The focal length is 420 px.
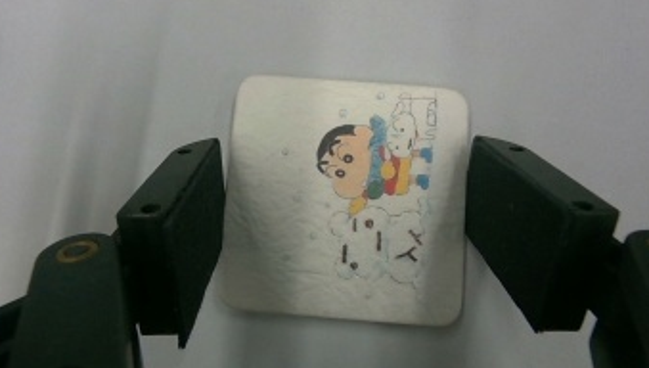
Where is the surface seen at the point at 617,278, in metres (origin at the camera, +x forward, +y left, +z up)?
(0.065, -0.045, -0.015)

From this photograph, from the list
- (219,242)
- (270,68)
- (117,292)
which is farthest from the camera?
(270,68)

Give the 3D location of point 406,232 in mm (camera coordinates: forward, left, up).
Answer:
(93, -18, -11)

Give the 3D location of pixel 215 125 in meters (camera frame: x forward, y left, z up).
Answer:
(0.108, 0.029, 0.015)

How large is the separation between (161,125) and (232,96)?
0.02 metres

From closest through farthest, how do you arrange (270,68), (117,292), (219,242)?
(117,292) < (219,242) < (270,68)

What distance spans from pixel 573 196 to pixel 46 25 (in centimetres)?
13.3

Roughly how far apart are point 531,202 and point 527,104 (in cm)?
4.6

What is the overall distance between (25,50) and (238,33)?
58 millimetres

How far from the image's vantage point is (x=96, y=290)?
2.34 inches

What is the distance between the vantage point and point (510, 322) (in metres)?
0.10

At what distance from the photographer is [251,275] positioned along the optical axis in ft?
0.30

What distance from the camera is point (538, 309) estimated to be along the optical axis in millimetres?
73

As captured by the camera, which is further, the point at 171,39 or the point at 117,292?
the point at 171,39

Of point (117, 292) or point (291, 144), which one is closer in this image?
point (117, 292)

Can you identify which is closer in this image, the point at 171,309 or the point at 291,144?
the point at 171,309

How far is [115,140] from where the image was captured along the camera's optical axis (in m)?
0.11

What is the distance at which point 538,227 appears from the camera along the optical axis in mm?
72

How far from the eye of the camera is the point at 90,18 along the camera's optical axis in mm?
112

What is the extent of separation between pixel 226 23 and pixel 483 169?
76 mm

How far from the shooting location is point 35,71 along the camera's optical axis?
110 mm

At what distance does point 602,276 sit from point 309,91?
0.07 m

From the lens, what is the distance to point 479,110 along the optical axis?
0.359ft
